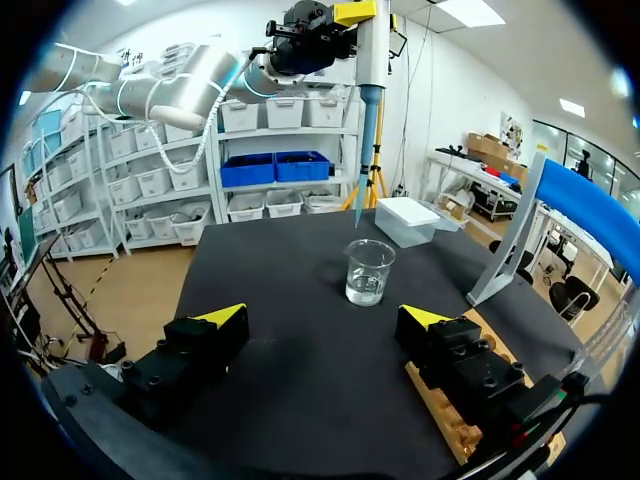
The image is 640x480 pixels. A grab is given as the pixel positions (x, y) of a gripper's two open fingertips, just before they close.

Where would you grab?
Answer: [[336, 262], [397, 274]]

